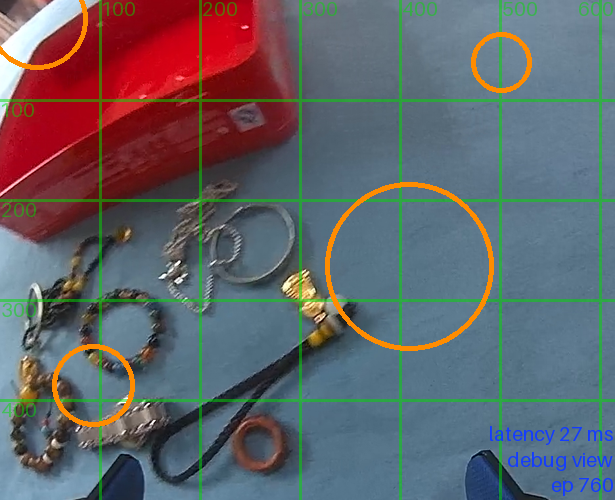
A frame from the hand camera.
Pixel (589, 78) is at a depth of eight inches.
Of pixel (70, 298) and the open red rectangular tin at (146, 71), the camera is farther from the open red rectangular tin at (146, 71).
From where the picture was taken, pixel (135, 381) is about eight inches away.
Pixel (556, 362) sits six inches from the camera.
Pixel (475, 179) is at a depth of eight inches.
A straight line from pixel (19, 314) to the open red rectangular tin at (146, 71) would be nine inches long.
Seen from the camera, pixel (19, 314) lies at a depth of eleven inches.
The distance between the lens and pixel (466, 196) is eight inches.
